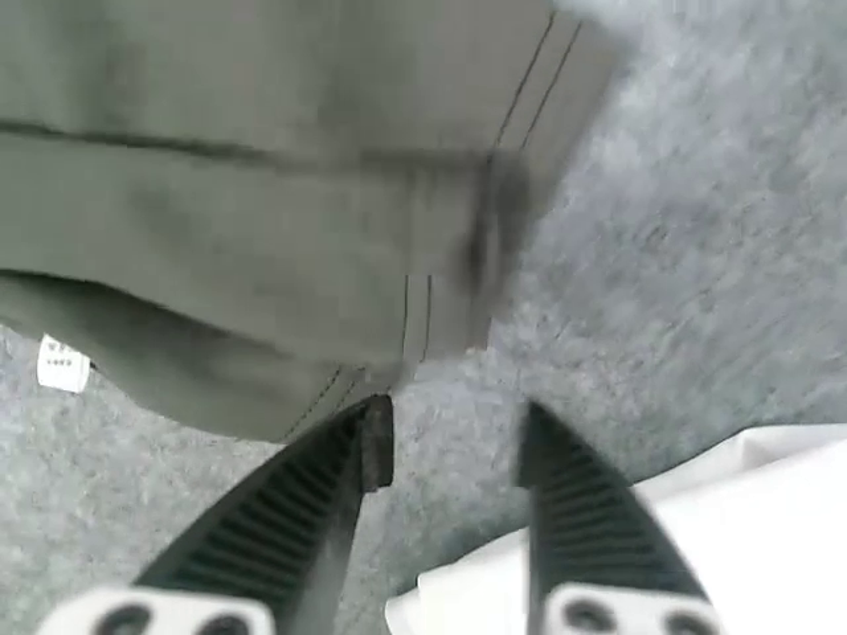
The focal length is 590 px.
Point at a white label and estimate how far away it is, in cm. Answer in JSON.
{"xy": [58, 365], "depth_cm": 18.2}
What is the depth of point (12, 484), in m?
0.20
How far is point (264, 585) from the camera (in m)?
0.08
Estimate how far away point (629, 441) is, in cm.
20.5
